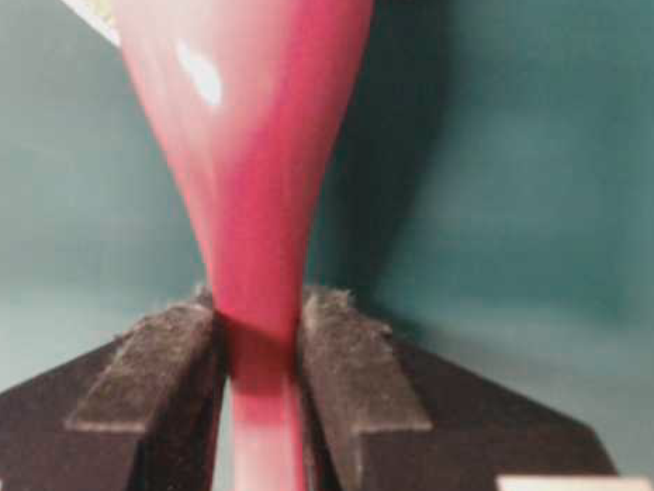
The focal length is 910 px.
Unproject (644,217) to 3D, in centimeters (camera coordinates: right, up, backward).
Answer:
(6.0, 0.5, -17.6)

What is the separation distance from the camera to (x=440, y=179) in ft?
0.573

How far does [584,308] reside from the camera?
0.587 feet

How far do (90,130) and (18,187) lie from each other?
18 millimetres

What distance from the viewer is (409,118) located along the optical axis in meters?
0.173

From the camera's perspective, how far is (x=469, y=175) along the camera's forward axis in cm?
17.5

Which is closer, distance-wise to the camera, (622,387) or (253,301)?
(253,301)

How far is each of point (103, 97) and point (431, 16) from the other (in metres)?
0.063

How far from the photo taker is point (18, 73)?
17.1cm

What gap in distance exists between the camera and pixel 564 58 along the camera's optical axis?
172 millimetres

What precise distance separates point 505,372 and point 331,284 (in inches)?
1.51

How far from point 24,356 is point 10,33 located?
0.063 meters

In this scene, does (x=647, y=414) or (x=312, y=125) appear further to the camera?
(x=647, y=414)

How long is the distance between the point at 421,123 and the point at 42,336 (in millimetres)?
85

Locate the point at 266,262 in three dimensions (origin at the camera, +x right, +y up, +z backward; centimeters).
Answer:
(-1.0, -0.3, -15.4)

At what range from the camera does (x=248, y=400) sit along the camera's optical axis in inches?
6.35

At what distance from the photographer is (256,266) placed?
0.506ft

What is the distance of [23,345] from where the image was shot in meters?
0.179

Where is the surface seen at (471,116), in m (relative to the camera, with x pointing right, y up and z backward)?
(0.027, 0.024, -0.173)

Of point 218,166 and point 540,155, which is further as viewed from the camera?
point 540,155
